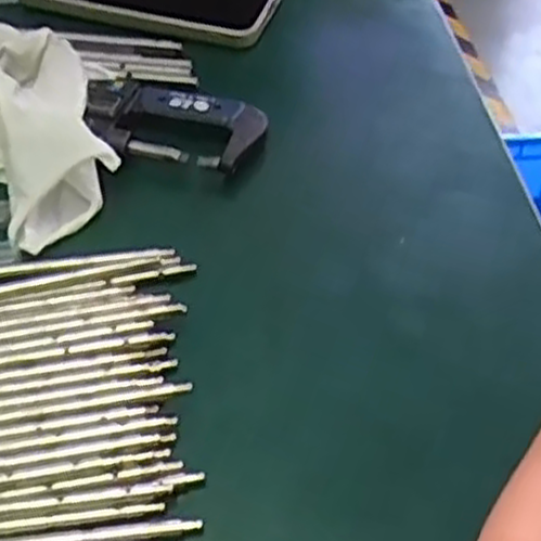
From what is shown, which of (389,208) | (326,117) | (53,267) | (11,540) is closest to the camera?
(11,540)

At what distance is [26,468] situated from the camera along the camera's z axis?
0.30 metres

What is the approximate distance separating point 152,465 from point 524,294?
175 millimetres

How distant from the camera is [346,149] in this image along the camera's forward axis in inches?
17.74

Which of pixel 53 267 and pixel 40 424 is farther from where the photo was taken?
pixel 53 267

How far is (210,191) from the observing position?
0.42 meters

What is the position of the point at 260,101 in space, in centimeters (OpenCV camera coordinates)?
(-0.5, -8.9, 45.5)

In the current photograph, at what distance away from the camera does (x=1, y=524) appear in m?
0.29

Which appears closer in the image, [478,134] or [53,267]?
[53,267]

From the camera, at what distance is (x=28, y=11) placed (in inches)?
19.74

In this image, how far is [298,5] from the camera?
51.1 centimetres

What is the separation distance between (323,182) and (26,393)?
18.9 cm

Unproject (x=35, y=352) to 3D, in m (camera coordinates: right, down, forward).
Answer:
(-0.090, 0.031, 0.331)

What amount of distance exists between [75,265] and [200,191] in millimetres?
80

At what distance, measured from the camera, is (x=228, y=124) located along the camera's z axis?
429 millimetres

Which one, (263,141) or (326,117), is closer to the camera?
(263,141)

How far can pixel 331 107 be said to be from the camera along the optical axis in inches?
18.83

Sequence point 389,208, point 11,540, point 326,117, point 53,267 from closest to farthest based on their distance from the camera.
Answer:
1. point 11,540
2. point 53,267
3. point 389,208
4. point 326,117

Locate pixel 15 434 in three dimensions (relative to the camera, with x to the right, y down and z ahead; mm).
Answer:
(-90, 58, 307)

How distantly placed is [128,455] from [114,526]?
24 millimetres

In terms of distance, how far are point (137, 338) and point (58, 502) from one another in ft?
0.23

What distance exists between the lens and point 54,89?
41.3 cm

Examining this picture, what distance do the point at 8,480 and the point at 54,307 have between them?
83 mm
